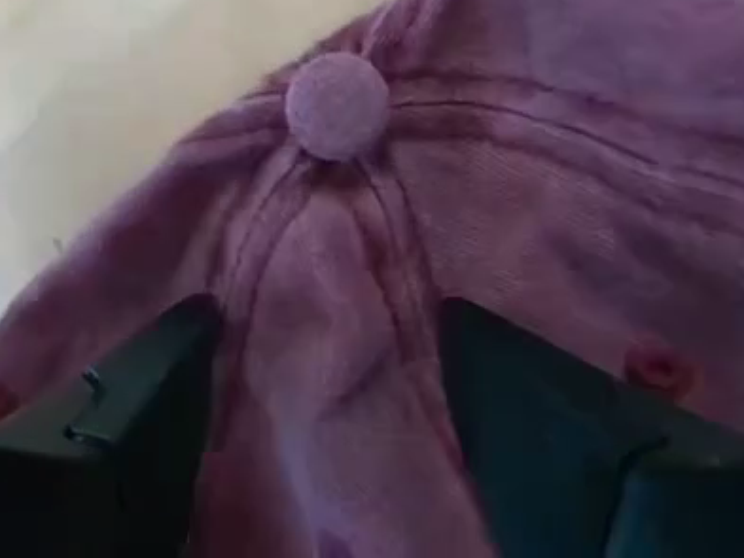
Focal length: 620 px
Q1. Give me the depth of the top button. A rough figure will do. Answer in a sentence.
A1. That's 4in.

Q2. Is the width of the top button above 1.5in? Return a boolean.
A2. False

